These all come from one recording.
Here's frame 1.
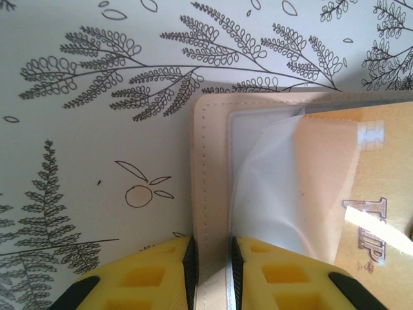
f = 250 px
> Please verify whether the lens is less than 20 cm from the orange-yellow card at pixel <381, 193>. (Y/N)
Y
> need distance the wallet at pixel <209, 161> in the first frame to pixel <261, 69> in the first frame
roughly 3.7 cm
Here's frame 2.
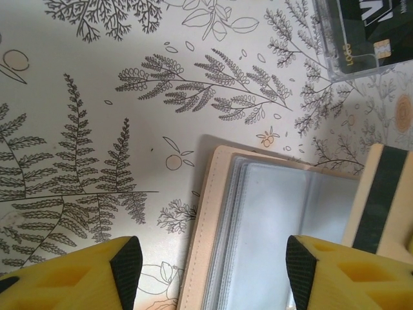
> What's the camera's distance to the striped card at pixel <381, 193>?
The depth is 14.0 cm.
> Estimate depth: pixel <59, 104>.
9.8 cm.
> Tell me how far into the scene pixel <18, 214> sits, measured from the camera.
Close to 9.4 cm.
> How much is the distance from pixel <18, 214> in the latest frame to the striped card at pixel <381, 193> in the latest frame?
My estimate is 17.5 cm.
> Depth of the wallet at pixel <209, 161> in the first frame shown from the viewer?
Depth: 8.5 cm.
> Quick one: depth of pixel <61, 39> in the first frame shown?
Roughly 6.6 cm.
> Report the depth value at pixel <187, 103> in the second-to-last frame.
Around 8.1 cm.
